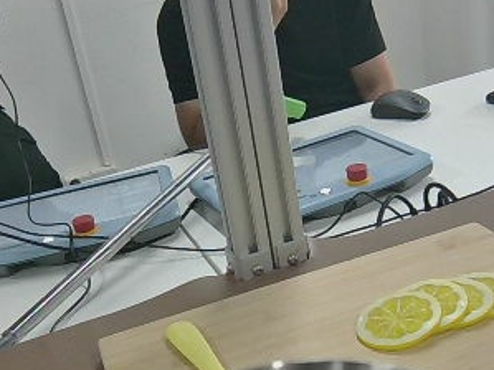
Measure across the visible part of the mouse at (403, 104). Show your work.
True span ≈ 9.5 cm
Edge pixels: (372, 104), (428, 104)
Span in pixels = 428 - 372 = 56 px
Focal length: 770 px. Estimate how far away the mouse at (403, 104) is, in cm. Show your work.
Distance = focal length · true span / span in pixels = 770 · 9.5 / 56 = 130.6 cm
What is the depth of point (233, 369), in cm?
51.0
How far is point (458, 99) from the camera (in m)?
1.364
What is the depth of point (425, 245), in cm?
62.6
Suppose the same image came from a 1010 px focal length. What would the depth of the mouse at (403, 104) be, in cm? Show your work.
Distance = focal length · true span / span in pixels = 1010 · 9.5 / 56 = 171.3 cm
